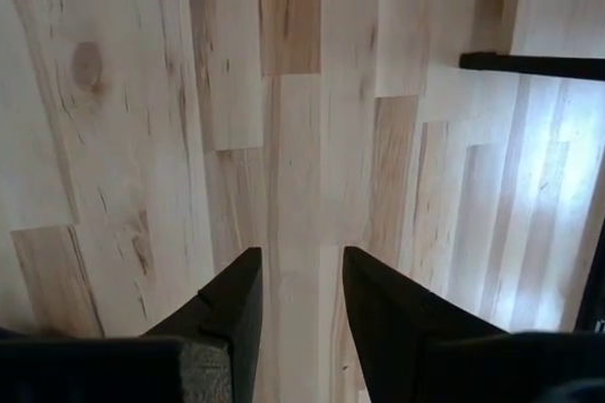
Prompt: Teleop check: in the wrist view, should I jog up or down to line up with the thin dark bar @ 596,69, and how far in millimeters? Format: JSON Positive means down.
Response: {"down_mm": -53}

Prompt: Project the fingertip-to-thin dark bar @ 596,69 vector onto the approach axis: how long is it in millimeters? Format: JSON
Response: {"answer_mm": 108}

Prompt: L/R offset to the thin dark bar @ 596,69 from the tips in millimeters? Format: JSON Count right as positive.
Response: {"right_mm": 159}

